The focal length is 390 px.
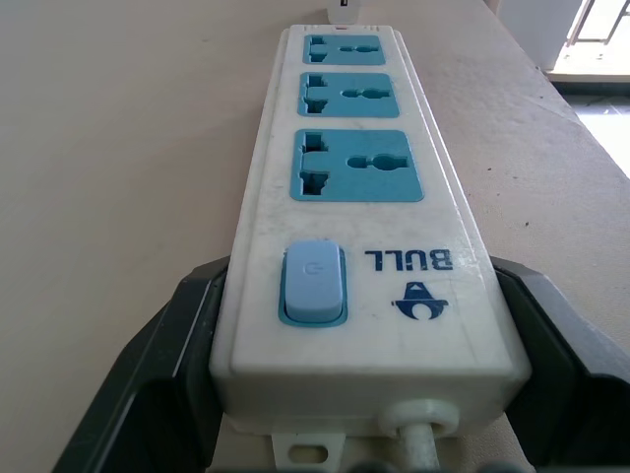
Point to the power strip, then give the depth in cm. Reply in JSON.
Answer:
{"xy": [359, 197], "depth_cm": 9.4}

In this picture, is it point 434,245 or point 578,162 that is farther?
point 578,162

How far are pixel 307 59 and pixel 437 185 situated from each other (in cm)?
8.9

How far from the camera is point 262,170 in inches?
4.18

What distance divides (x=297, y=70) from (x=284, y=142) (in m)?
0.051

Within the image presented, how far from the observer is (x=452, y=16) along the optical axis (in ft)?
0.923

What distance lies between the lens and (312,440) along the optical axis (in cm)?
8.1

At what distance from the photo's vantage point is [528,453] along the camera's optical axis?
6.9cm

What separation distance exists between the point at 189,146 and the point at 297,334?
5.20 inches

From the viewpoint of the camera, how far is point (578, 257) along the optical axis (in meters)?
0.126

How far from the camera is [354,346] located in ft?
0.221

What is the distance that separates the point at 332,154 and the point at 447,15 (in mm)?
242

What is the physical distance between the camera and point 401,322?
2.78 inches

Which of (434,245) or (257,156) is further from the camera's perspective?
(257,156)

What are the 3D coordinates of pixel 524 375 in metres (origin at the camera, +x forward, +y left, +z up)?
(0.065, -0.035, -0.023)

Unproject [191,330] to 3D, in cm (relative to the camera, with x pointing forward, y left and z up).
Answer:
(6.6, 2.1, -1.6)

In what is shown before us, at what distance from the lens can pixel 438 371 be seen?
65mm

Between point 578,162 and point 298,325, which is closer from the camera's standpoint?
point 298,325
